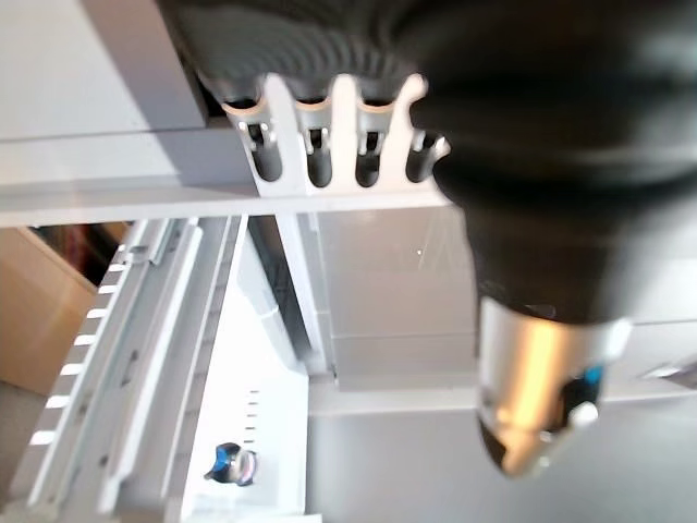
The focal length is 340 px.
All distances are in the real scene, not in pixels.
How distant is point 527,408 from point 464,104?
0.069 metres

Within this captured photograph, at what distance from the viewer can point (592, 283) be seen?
61 millimetres

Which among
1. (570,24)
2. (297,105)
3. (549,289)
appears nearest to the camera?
(570,24)

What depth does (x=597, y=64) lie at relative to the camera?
0.045 meters

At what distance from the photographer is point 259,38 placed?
0.228ft

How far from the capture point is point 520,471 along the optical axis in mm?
99

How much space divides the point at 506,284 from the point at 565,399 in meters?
0.033

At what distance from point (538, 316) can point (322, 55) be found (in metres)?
0.069

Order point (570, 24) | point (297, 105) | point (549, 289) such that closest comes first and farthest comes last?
1. point (570, 24)
2. point (549, 289)
3. point (297, 105)

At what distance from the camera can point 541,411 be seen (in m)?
0.082

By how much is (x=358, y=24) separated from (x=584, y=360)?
7.9 centimetres

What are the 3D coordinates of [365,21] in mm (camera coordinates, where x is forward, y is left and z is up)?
(60, -2, 46)

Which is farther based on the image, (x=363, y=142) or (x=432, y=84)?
(x=363, y=142)

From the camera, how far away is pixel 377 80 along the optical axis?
0.310ft

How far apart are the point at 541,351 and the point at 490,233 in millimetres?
29

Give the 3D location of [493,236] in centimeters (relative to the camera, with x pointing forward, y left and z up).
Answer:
(6.6, -2.6, 0.8)

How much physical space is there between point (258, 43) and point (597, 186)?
6.9 cm

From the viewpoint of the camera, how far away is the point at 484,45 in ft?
0.167

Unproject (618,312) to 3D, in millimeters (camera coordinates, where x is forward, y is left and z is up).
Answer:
(65, -50, -6)

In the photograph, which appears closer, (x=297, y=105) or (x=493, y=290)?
(x=493, y=290)

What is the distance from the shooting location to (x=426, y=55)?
0.058 metres

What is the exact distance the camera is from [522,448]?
92 millimetres

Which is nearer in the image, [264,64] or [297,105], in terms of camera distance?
[264,64]
